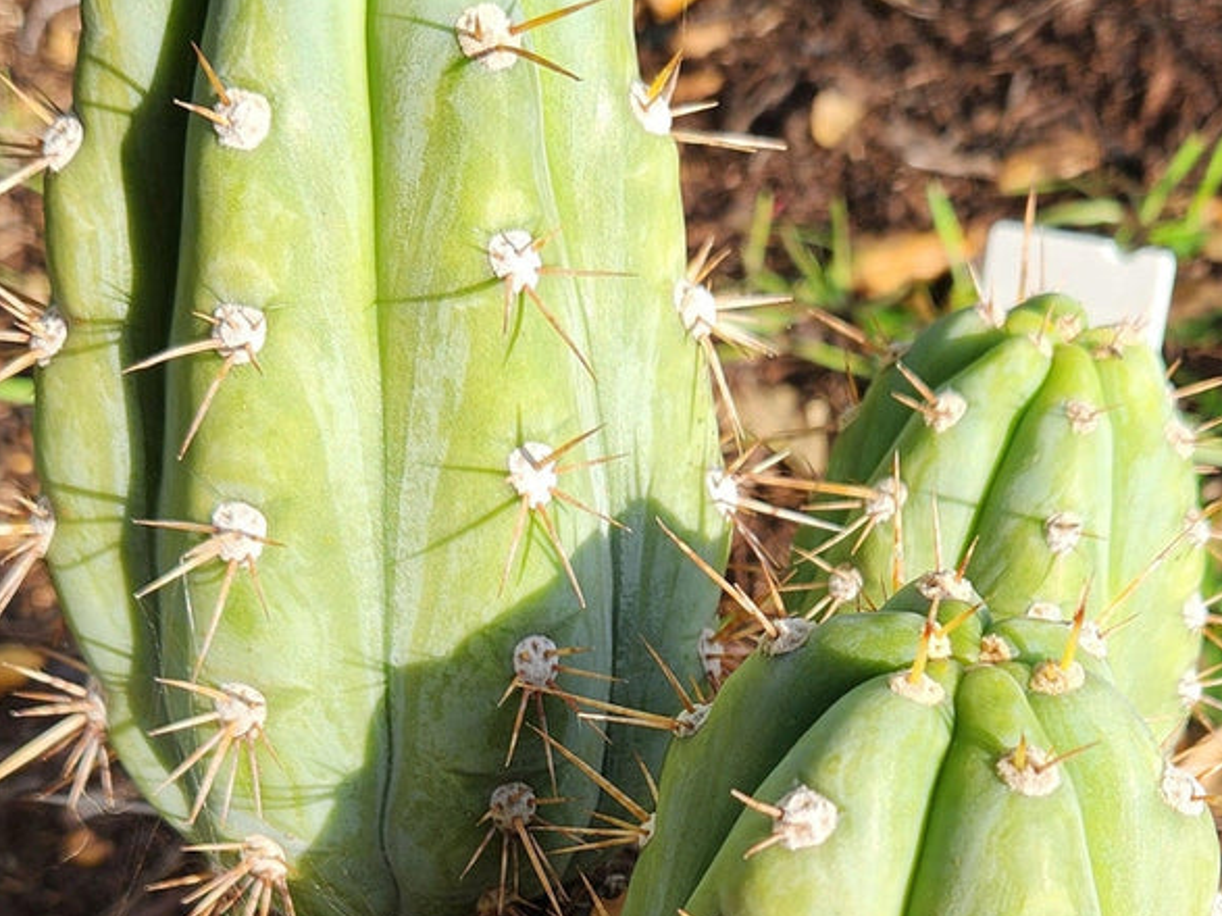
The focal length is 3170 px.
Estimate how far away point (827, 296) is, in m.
0.679
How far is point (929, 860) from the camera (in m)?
0.327
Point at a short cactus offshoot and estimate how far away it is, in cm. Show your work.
Pixel: (1029, 488)
Opposite edges: (864, 392), (1198, 590)
Size in the image = √((1198 - 864)² + (590 - 392)²) = 388 px
True size ≈ 5.1 cm
Distance = focal length × true size / size in the image = 3170 × 5.1 / 388 = 41.7 cm
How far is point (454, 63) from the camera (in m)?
0.348
